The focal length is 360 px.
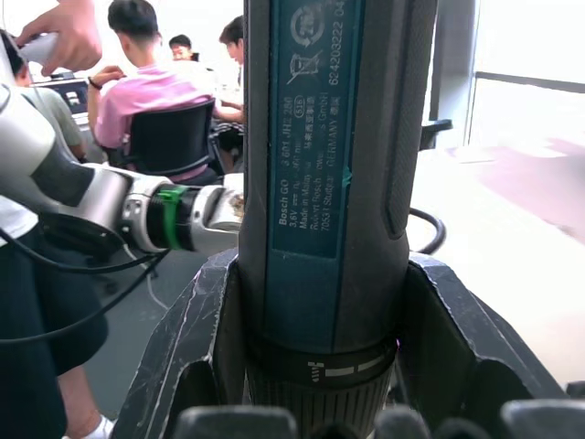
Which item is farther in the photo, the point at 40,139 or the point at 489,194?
the point at 489,194

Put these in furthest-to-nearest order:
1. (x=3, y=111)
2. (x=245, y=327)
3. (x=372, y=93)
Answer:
(x=3, y=111)
(x=245, y=327)
(x=372, y=93)

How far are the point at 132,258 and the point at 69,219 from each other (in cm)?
7.4

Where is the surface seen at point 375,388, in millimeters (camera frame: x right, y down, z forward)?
(19, 40, 82)

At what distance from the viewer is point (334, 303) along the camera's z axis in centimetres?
7.0

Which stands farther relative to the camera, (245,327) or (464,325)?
(245,327)

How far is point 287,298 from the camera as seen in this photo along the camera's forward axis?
2.81 inches

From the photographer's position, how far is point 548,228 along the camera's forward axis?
15.66 inches

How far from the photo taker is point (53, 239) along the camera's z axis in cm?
29.6

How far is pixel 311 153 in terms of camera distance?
0.063m

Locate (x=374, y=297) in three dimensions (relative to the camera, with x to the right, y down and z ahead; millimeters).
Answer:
(16, 16, 72)

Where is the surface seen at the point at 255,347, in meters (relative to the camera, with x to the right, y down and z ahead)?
(-0.008, 0.030, 0.080)

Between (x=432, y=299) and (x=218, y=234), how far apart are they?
21.9 cm

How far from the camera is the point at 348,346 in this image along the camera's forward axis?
74 mm

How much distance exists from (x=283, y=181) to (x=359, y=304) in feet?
0.094

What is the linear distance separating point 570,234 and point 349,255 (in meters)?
0.428

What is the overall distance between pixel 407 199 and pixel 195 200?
0.228m

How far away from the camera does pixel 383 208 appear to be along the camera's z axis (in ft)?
0.217

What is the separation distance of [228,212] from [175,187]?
0.200 feet

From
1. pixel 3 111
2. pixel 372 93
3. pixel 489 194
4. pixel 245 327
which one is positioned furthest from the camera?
pixel 489 194

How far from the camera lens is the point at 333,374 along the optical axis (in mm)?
76

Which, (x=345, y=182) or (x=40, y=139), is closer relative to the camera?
(x=345, y=182)

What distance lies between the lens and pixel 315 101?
61 millimetres
